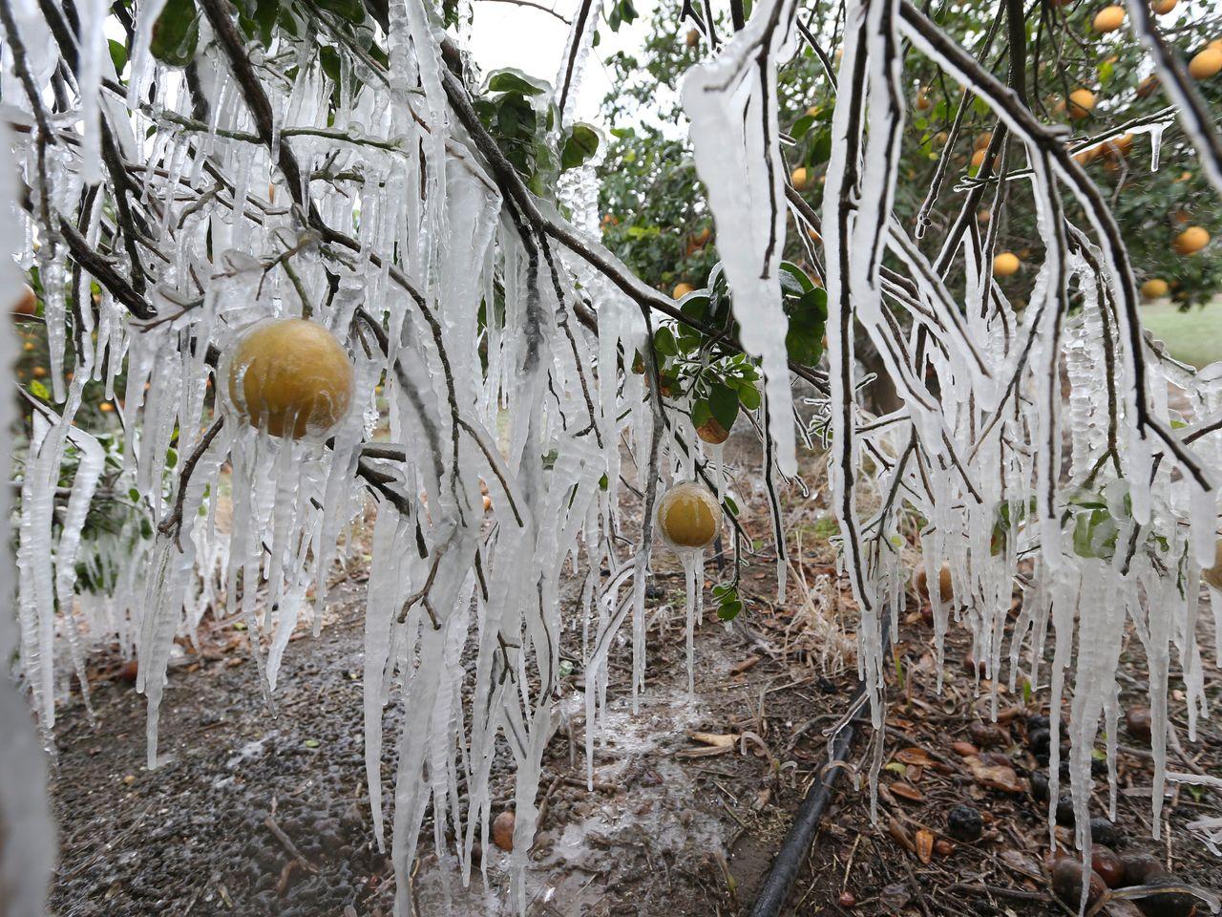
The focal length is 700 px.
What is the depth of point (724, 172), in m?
0.299
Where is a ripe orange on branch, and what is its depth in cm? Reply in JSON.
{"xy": [288, 378], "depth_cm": 40.6}
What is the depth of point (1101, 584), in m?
0.542
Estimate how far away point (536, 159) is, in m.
0.563
